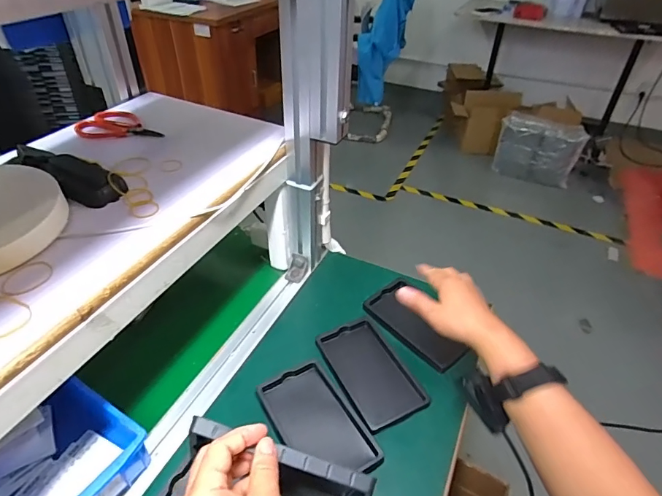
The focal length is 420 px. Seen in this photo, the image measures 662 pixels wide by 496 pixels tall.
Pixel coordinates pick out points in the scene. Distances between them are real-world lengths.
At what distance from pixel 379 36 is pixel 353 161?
2.219 ft

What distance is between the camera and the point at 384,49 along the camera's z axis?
7.233 ft

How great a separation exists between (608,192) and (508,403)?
2.302 m

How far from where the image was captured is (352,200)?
2233 millimetres

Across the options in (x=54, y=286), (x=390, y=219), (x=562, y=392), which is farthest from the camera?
(x=390, y=219)

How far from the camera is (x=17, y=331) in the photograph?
34.5 centimetres

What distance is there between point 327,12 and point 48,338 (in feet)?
1.384

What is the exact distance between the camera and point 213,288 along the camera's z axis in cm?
74.7

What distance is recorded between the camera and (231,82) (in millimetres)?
2318

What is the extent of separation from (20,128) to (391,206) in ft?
5.259

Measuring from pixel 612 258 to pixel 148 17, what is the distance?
2.477 meters

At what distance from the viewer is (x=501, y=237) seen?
2057 millimetres

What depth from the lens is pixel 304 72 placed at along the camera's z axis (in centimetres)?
52.0

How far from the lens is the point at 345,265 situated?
748mm

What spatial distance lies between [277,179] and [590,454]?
0.484 m

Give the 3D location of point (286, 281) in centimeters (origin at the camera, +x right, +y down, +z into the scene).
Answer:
(-7.5, 5.7, 71.2)

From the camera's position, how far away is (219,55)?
221.5cm

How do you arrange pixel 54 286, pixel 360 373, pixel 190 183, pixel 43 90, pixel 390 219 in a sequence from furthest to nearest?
pixel 390 219 > pixel 43 90 > pixel 360 373 > pixel 190 183 > pixel 54 286

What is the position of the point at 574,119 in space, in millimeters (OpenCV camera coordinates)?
(1385, -728, 2415)

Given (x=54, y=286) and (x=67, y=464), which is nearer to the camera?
(x=54, y=286)

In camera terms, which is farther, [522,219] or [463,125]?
[463,125]

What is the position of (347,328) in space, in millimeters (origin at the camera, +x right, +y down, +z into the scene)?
(25, 120, 630)

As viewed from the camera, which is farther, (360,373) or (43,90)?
(43,90)
